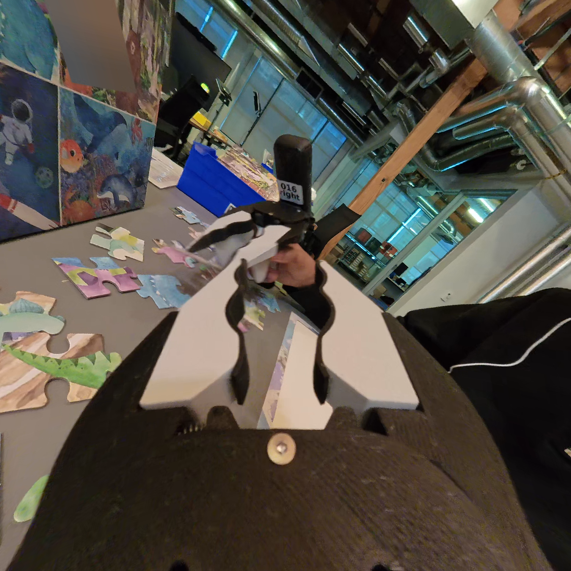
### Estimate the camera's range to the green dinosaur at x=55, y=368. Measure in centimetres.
about 13.6 centimetres

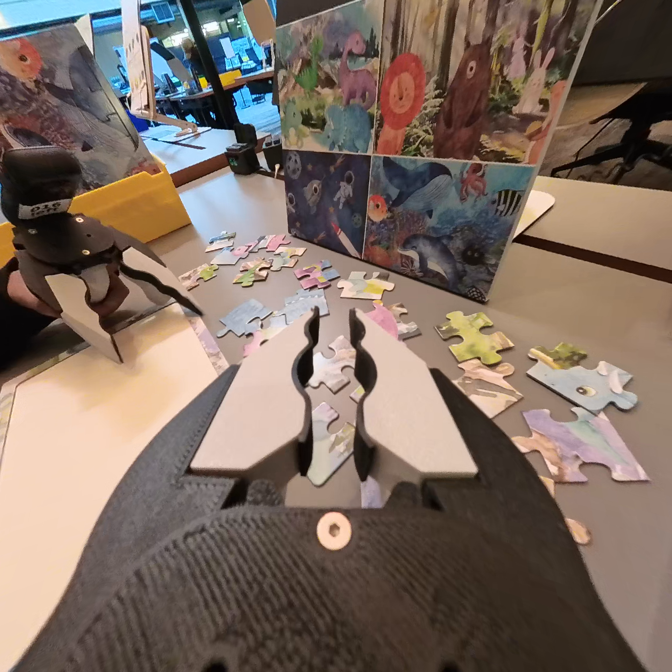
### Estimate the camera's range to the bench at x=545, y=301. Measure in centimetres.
about 25.4 centimetres

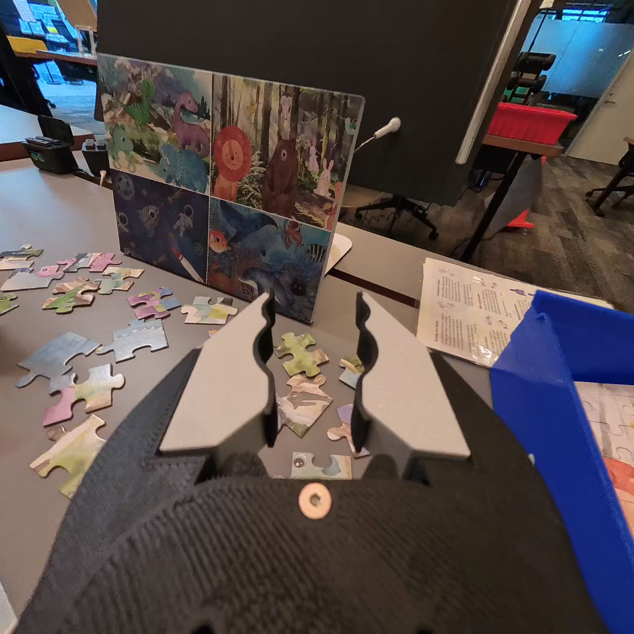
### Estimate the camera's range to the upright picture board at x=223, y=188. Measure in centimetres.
about 29.3 centimetres

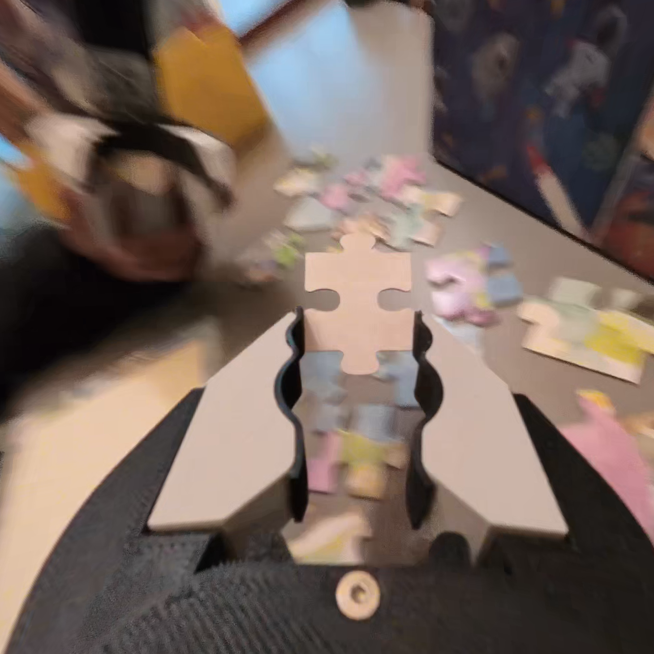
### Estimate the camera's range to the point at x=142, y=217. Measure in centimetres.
about 26.2 centimetres

